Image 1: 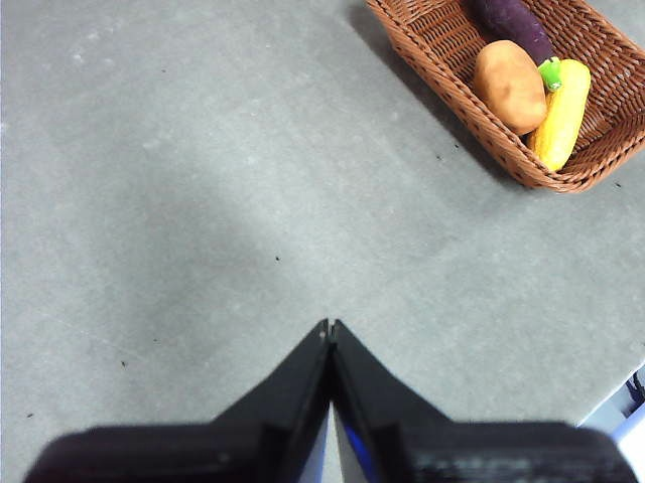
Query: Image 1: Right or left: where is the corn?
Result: right
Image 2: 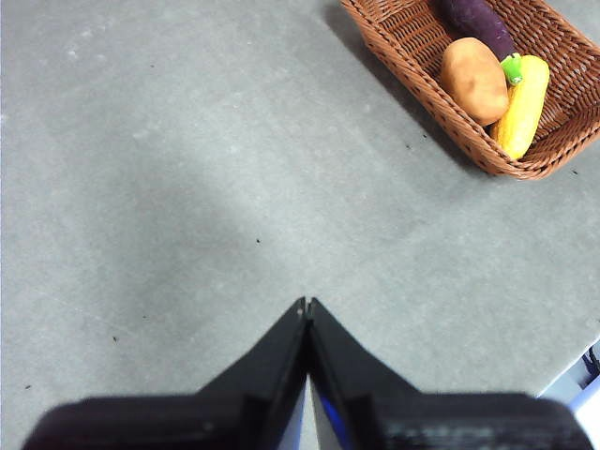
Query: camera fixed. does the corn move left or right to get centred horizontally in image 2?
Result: left
